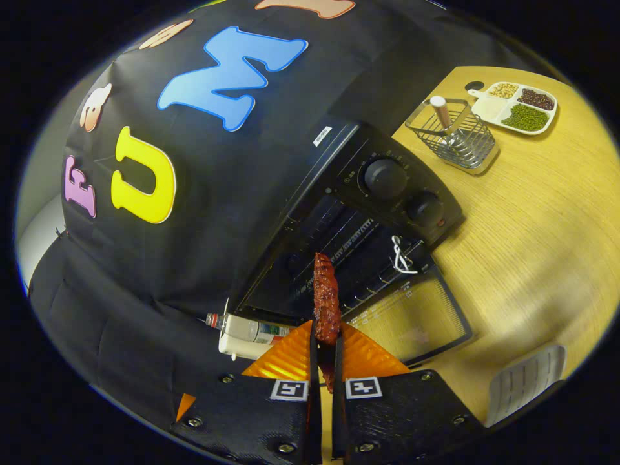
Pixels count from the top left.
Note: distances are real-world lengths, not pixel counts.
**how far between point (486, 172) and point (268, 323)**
40.6 centimeters

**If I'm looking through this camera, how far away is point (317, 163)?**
17.9 centimeters

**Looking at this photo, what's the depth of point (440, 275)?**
18.3 centimeters

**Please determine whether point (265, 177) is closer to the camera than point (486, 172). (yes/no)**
No

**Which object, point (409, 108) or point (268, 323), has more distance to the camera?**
Point (409, 108)

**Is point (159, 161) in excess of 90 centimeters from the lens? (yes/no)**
No

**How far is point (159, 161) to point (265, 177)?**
33.2 centimeters

